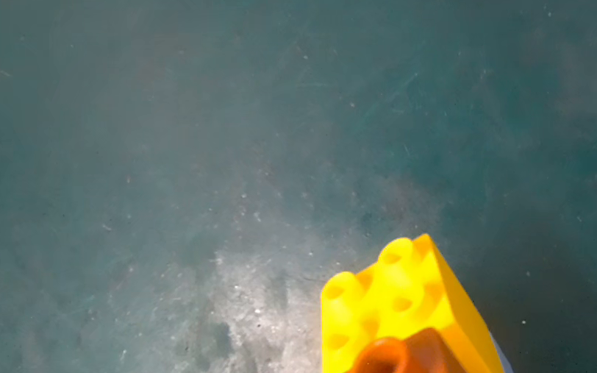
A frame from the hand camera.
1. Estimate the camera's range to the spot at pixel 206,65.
23.3 centimeters or so.
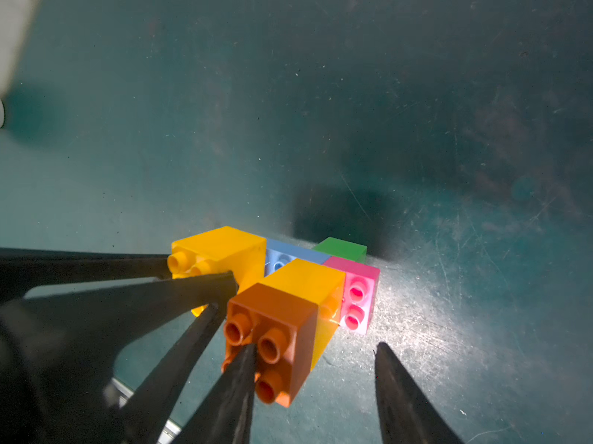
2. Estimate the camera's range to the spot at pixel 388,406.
7.8 centimeters or so.
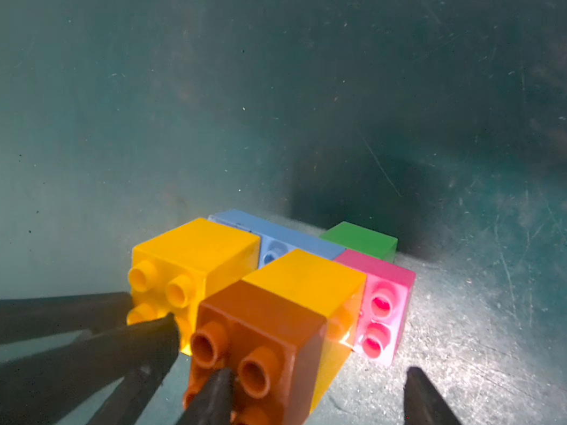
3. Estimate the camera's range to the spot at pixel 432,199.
16.9 centimeters or so.
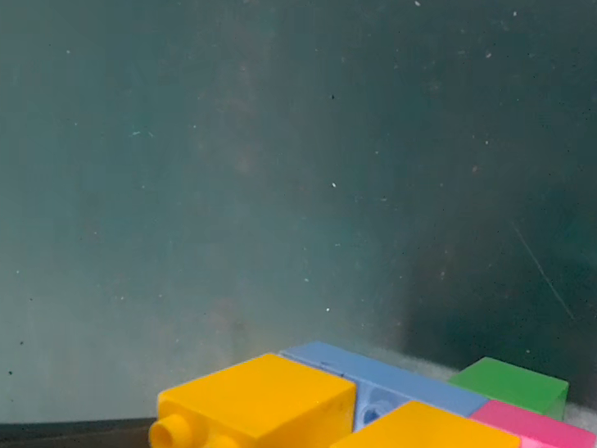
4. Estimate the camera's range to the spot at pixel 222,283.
24.7 centimeters or so.
